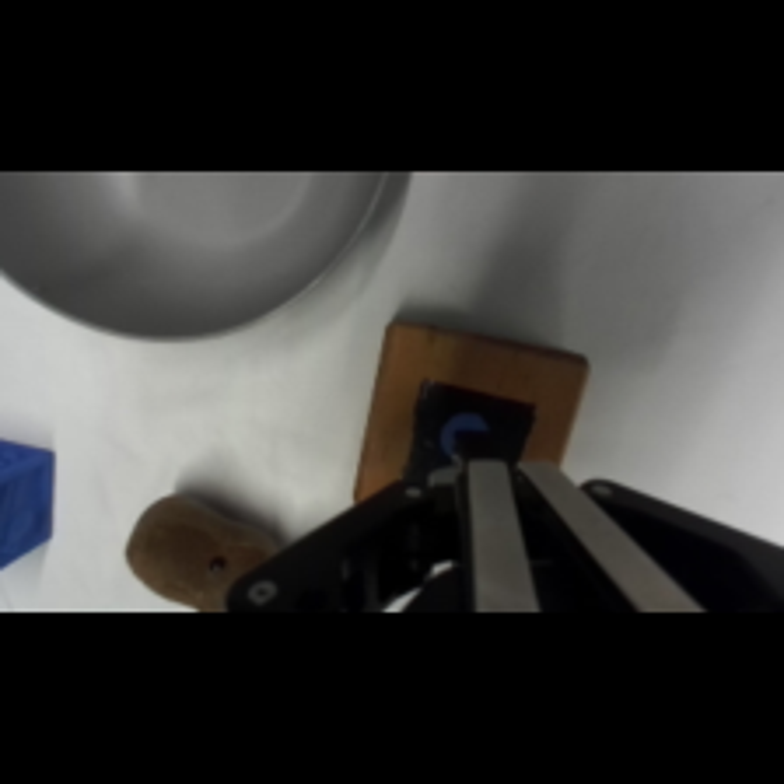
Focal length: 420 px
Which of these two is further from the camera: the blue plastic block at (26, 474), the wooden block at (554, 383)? the blue plastic block
